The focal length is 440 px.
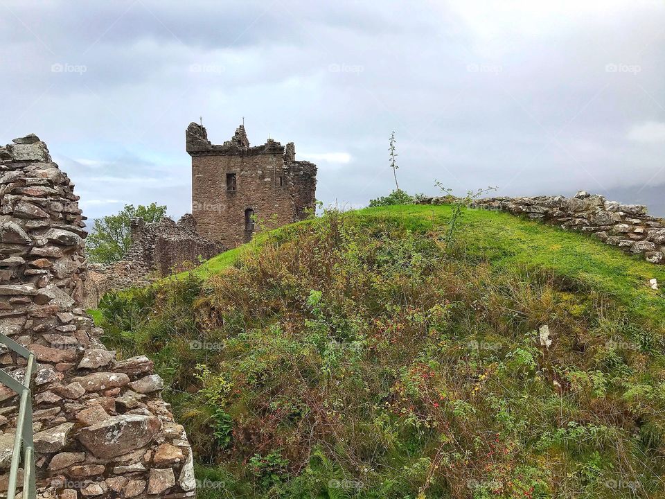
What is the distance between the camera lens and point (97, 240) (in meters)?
46.0

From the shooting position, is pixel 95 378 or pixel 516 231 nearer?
pixel 95 378

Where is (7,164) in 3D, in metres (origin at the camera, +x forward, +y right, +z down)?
(6.23, -4.55, -1.19)

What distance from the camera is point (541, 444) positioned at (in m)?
5.29

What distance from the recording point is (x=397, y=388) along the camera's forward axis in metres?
6.07

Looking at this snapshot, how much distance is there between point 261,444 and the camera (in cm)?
591

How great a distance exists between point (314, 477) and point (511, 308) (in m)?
4.30

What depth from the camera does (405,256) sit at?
30.6ft

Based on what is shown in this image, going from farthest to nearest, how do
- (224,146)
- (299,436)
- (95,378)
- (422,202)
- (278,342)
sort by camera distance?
(224,146) → (422,202) → (278,342) → (299,436) → (95,378)

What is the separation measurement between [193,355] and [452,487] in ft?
15.8

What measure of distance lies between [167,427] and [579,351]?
5.86 metres

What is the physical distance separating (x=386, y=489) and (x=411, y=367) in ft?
5.57

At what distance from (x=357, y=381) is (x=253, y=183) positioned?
20599 mm

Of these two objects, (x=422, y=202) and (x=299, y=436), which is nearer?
(x=299, y=436)

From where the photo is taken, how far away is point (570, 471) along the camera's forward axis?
5035 mm

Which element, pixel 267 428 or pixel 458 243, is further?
pixel 458 243

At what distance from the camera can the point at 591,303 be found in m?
7.37

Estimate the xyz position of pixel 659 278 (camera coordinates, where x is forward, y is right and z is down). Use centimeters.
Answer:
(776, 570, 51)

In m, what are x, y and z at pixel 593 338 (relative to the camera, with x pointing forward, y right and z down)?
(6.68, 3.93, 1.34)

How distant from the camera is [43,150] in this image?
6504 mm

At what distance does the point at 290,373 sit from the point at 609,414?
13.9 feet

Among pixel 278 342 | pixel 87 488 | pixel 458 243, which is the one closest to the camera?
pixel 87 488

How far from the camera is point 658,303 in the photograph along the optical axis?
7145mm
